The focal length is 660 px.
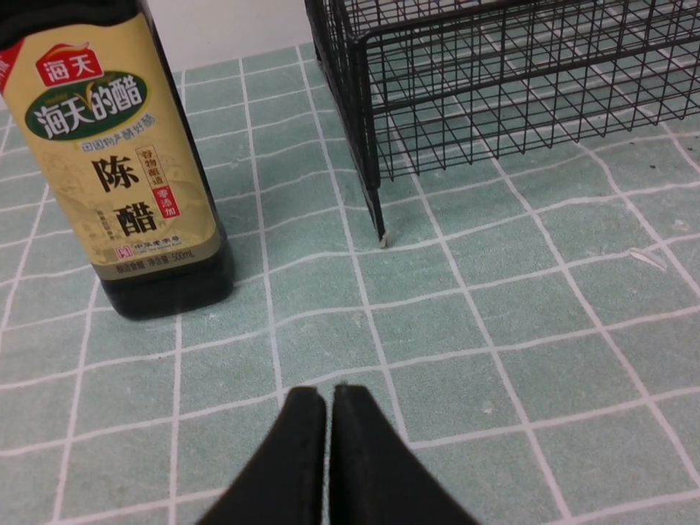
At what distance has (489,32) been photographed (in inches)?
21.32

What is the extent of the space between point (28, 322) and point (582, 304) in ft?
1.00

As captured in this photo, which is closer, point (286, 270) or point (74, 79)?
point (74, 79)

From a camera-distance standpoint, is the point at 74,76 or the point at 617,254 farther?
the point at 617,254

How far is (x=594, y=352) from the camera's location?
1.015 feet

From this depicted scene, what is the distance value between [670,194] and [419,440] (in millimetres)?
219

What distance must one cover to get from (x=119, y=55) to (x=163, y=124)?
0.113 feet

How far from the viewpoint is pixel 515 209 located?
1.295ft

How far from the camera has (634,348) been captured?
0.31 m

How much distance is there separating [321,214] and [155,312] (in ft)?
0.40

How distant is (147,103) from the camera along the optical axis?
0.863 feet

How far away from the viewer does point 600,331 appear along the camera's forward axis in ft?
1.04

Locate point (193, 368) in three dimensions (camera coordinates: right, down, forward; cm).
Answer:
(-7.9, 5.4, 33.0)

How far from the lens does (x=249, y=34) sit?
1.942 feet

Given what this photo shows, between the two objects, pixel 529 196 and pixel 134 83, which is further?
pixel 529 196

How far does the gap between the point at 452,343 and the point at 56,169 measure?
19.7 centimetres

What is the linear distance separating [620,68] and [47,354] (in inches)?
17.46

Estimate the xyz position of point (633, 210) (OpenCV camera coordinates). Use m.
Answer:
(0.159, -0.029, 0.382)

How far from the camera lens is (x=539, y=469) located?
0.882ft

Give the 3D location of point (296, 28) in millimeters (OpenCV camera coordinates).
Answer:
(-49, -212, 598)

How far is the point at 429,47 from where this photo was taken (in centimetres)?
56.0
